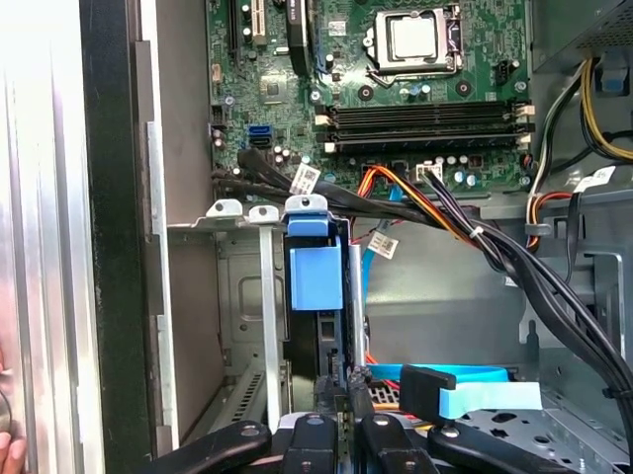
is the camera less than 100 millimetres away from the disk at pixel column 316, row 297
no
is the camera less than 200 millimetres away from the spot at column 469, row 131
no
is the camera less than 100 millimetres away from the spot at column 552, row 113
no
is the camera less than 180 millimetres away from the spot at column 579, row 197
no
